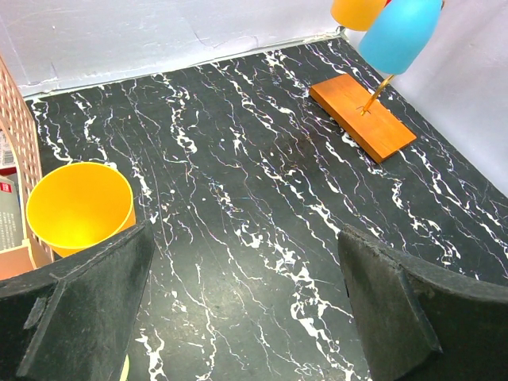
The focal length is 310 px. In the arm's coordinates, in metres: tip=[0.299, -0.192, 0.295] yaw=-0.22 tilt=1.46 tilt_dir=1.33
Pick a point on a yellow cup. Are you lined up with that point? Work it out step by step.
Yellow cup: pixel (80, 204)
Going straight down, the gripper lands at: (193, 332)
Gap right in the image ~ -0.134 m
Gap up in the image ~ 0.096 m
Image right, in the arm's axes = (cos(yaw), sin(yaw)) = (cos(-0.22), sin(-0.22)) = (0.976, -0.218)
Image up, in the arm's axes = (-sin(yaw), cos(yaw)) = (0.218, 0.976)
Move = gap right * image right + gap up * image up = -0.134 * (0.976, -0.218) + 0.096 * (0.218, 0.976) = (-0.110, 0.123) m
New position = tip + move = (0.299, -0.192) + (-0.110, 0.123) = (0.189, -0.069) m
Length of the move = sqrt((-0.110)**2 + 0.123**2) = 0.165 m
Lined up (within 0.02 m)? 0.165 >= 0.02, so no
